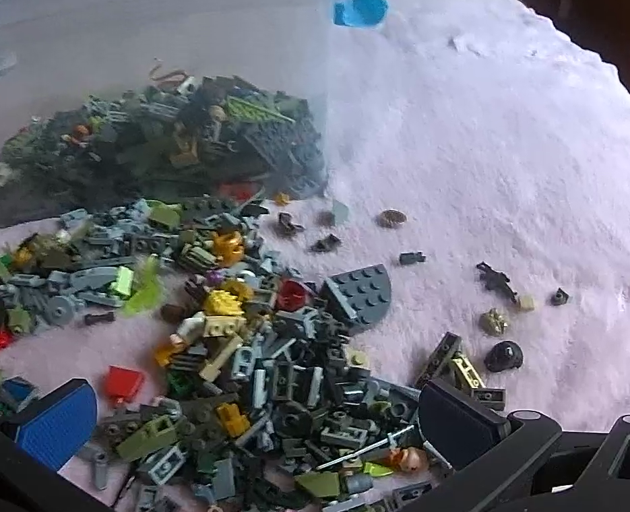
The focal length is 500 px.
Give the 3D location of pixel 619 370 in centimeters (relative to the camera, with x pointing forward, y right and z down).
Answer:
(20.8, 15.0, 5.4)

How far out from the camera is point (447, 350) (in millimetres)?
218

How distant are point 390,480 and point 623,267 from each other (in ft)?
0.631

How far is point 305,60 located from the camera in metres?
0.252

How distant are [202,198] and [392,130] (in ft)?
0.534

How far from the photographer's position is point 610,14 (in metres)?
1.427

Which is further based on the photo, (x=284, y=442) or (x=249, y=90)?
(x=249, y=90)

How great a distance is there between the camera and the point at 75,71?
0.233 m

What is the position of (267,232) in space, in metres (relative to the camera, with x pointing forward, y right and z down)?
(0.286, -0.027, -0.014)

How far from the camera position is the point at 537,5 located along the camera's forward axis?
1.520 m

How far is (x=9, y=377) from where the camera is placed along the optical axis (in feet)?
0.688

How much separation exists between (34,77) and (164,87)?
0.074 meters

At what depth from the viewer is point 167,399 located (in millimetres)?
201

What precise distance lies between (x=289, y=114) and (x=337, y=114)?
5.10 inches

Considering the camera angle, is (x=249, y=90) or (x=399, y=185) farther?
(x=399, y=185)

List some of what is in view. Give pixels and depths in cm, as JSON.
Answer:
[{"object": "bin", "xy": [133, 18], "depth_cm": 21.2}]

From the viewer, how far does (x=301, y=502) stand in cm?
17.1

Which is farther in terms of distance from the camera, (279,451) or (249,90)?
(249,90)
